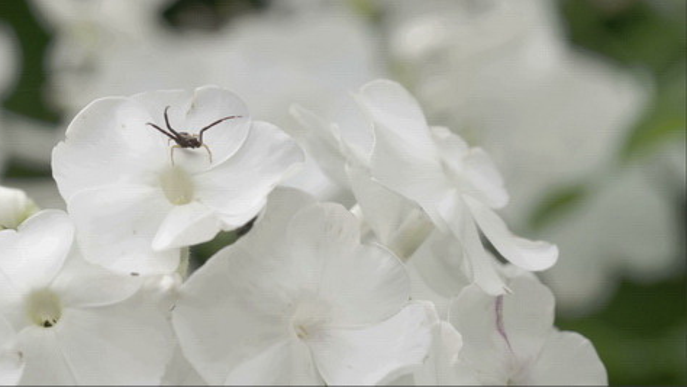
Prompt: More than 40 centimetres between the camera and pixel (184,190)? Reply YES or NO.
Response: NO

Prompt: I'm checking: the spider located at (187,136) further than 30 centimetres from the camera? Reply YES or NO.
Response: NO

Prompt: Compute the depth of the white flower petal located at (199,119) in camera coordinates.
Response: 20.6 centimetres

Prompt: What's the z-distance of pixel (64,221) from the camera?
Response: 19.7 centimetres

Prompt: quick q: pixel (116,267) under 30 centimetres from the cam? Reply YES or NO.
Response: YES

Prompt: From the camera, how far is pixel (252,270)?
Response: 19.5 centimetres

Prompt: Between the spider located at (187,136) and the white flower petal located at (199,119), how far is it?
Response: 0.3 centimetres

